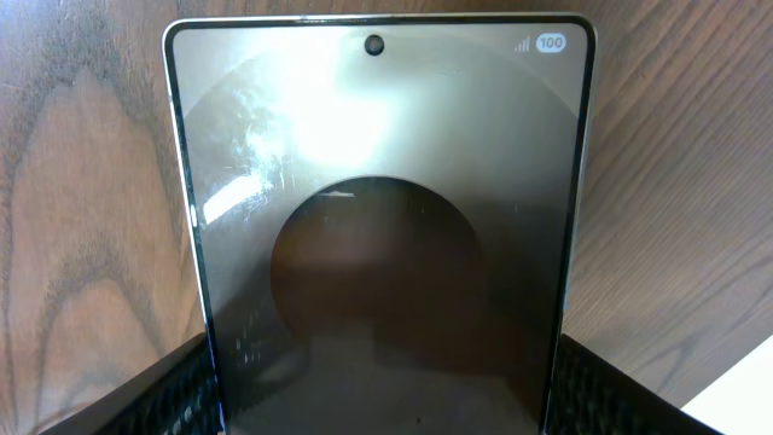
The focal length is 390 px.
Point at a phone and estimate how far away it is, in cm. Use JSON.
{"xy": [382, 131], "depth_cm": 7.5}
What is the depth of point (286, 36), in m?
0.071
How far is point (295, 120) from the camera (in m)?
0.075
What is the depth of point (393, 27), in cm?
7.1
